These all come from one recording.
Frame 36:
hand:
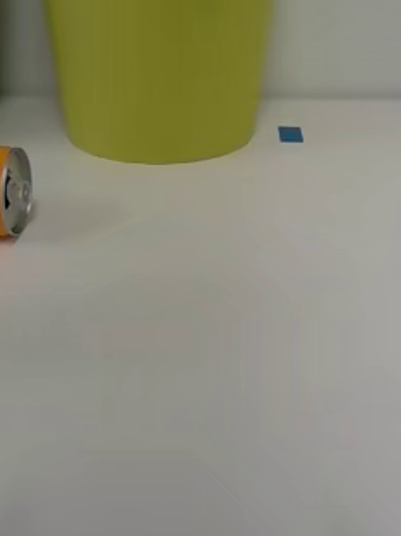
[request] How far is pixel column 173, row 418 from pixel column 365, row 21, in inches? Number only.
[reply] 18.9
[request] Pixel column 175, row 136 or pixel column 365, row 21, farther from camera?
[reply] pixel column 365, row 21
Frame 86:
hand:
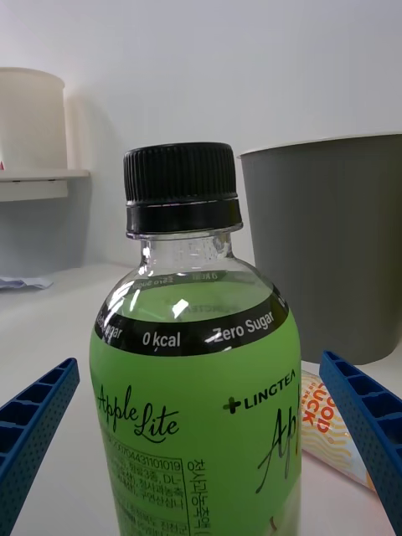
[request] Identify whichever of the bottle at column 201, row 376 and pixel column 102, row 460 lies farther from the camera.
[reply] pixel column 102, row 460
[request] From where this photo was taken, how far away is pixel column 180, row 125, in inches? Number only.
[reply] 25.0
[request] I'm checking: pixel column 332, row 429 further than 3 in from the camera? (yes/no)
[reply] Yes.
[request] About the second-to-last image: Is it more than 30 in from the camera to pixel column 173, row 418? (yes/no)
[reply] No.
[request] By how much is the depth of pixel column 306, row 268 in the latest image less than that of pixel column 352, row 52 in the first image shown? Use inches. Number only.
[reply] 11.9
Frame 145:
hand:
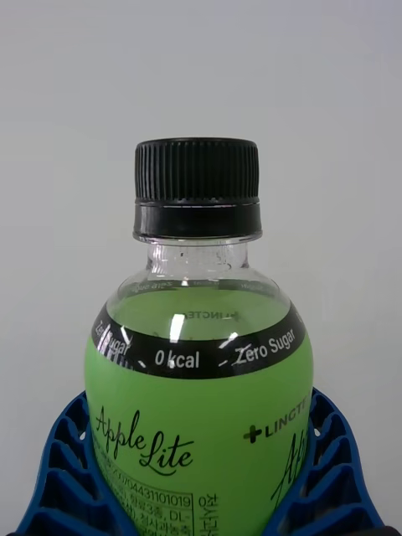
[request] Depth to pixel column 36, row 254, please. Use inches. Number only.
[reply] 10.6
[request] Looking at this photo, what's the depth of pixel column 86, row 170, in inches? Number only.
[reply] 10.6
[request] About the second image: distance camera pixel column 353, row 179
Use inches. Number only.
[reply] 11.3
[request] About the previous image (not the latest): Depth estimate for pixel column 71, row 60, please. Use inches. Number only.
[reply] 32.1
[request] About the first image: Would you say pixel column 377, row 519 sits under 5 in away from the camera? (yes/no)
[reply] No.
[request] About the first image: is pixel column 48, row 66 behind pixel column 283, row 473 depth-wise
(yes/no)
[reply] Yes.
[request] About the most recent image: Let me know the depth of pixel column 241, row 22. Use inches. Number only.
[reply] 10.5
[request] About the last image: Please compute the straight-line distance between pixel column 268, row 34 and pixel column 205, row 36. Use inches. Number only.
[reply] 2.0
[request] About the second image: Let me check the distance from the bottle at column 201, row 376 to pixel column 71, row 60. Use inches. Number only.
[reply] 38.4
